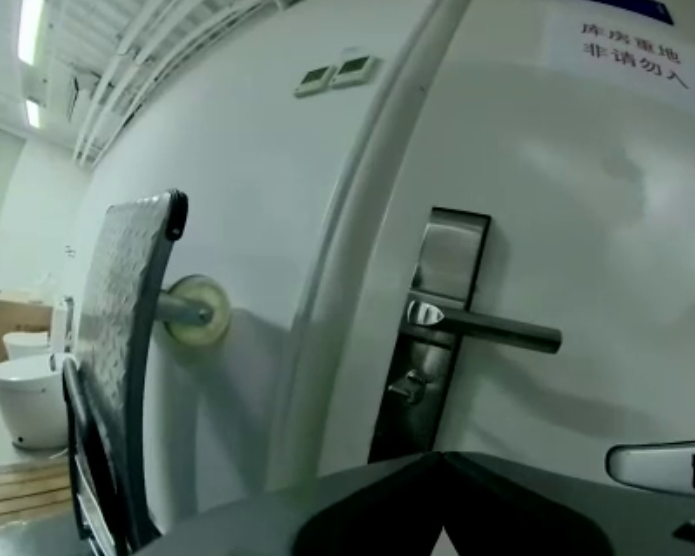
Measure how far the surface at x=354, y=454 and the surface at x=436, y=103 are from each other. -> 48.3 centimeters.
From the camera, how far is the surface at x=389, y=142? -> 37.8 centimeters.
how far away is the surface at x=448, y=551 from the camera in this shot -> 18.9 centimeters.
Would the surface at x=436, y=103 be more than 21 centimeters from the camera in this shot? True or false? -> True.
